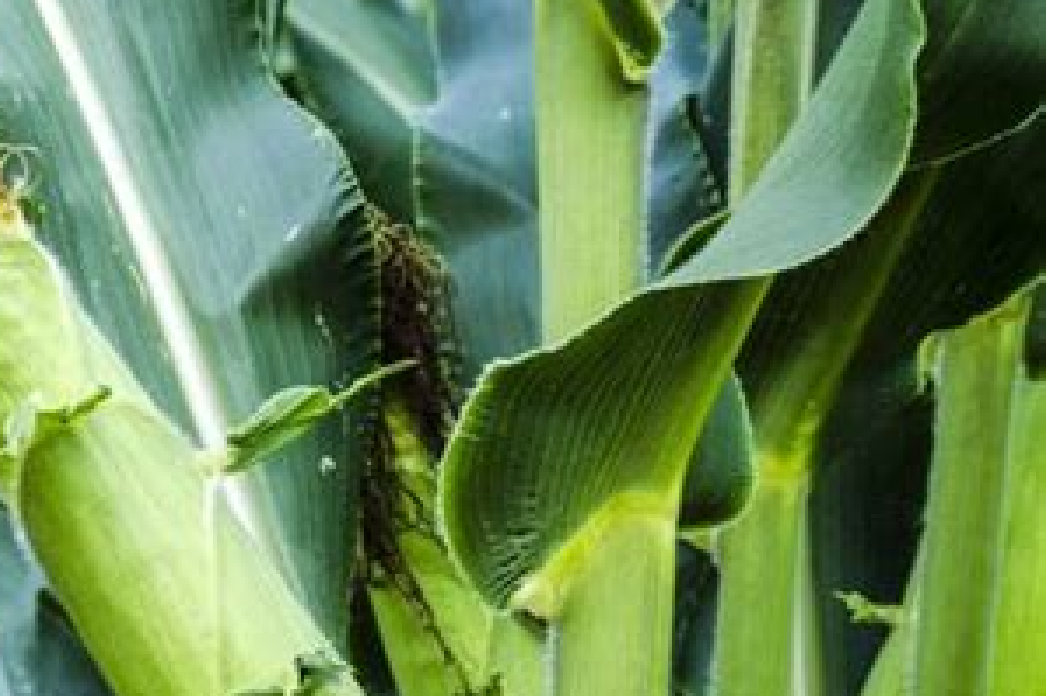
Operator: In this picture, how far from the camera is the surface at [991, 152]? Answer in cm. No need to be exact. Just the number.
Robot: 97
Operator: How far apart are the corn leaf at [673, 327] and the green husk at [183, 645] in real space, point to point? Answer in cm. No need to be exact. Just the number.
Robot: 11
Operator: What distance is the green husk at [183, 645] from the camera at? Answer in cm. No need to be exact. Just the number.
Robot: 91
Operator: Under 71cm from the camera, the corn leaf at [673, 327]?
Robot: No
